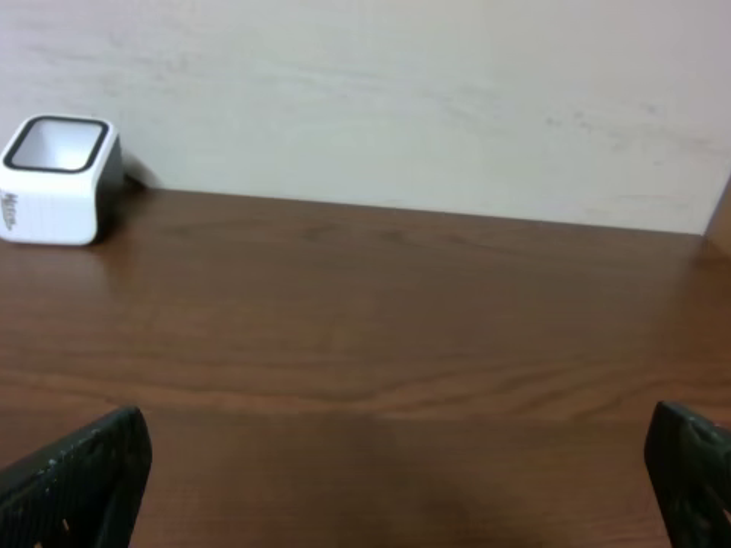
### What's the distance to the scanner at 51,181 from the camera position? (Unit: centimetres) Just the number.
43.4

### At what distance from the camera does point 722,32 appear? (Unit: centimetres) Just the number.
51.5

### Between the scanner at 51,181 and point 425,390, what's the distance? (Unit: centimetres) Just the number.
36.1

